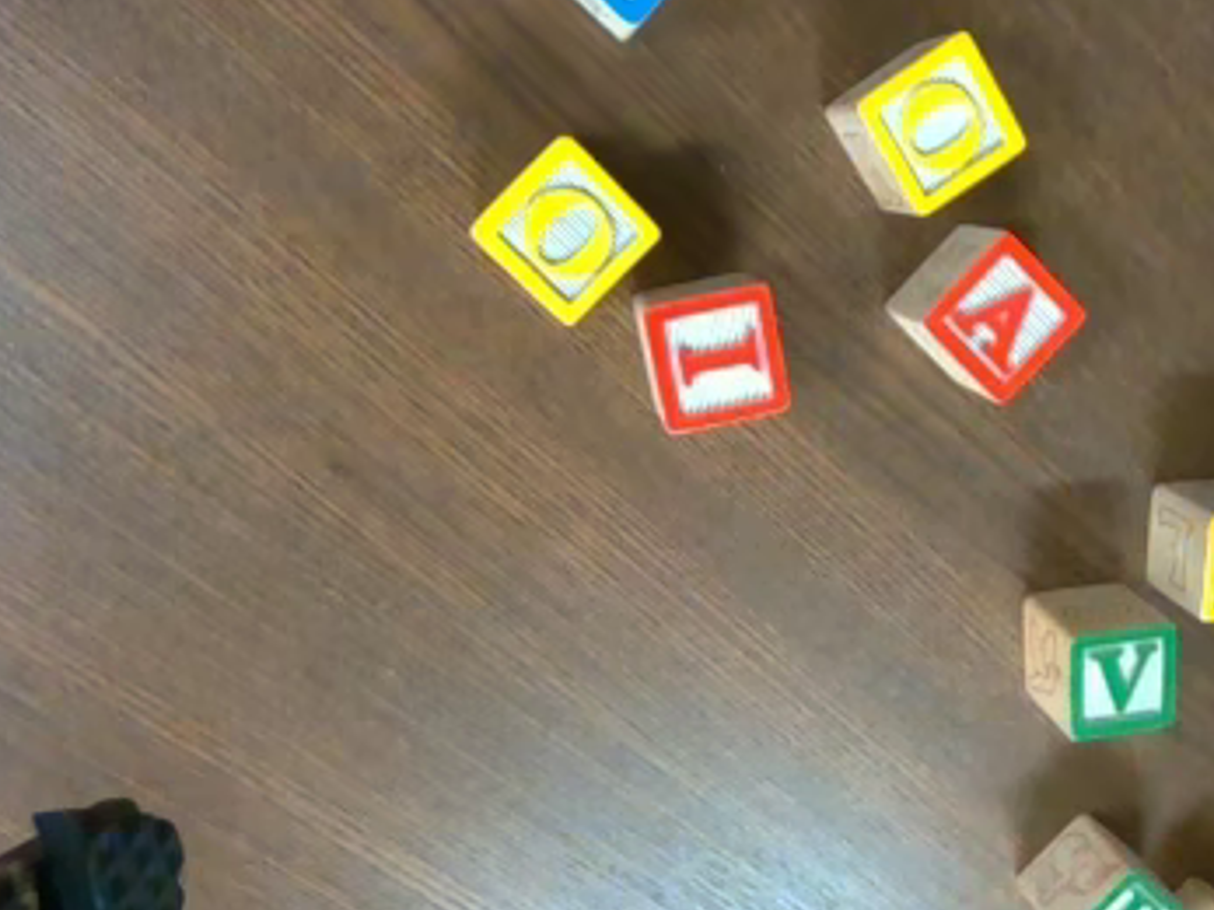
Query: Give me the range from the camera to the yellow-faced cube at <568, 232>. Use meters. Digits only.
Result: 0.248
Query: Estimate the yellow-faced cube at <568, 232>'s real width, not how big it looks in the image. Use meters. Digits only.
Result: 0.031
